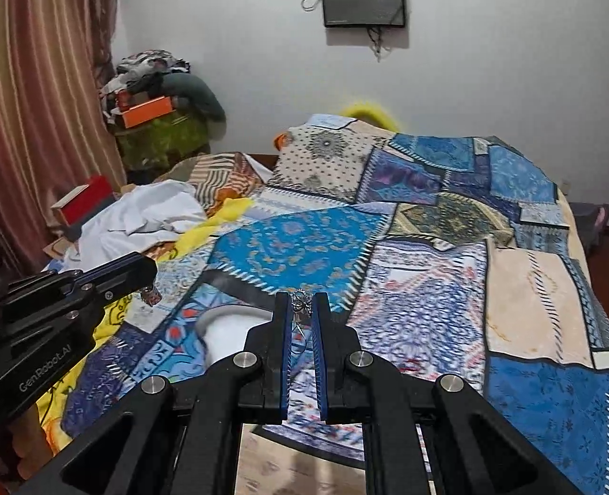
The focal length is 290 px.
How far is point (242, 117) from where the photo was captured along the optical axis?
163.5cm

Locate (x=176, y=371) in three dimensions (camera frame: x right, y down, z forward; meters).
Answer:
(-0.137, 0.137, 0.278)

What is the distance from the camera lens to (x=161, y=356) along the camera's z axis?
0.29 metres

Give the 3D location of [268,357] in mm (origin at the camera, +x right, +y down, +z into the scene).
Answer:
(-11, 33, 82)

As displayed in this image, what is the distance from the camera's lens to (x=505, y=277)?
31.7 centimetres

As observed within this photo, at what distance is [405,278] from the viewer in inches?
14.13

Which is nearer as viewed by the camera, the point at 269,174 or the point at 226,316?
the point at 226,316

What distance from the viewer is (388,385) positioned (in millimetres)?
69

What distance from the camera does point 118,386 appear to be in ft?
0.86

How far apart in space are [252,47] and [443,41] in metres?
1.01

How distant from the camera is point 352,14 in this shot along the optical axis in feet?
3.35

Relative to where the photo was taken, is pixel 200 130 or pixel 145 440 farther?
pixel 200 130

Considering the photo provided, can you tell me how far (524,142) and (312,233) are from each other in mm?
1433

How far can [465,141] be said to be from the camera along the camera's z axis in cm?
74.8

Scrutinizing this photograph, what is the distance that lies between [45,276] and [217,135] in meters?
1.85

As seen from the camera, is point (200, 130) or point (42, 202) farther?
point (200, 130)

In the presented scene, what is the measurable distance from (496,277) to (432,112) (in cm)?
125.9
